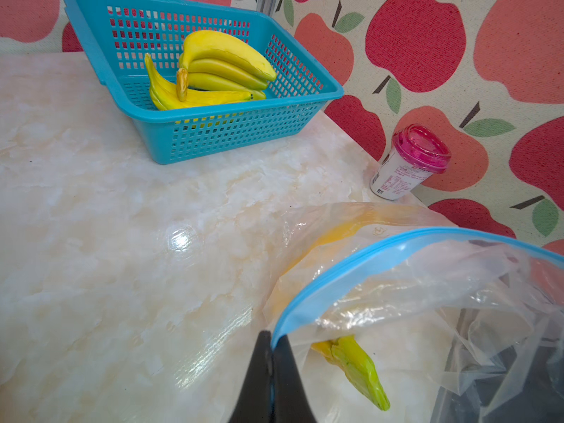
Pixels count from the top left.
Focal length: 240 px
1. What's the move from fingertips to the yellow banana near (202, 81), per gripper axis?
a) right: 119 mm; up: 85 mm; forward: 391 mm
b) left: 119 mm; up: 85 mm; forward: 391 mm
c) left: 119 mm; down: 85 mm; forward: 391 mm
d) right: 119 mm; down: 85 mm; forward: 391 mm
b
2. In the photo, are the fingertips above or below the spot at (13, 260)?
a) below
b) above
a
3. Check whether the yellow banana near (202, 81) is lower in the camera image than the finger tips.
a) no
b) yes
a
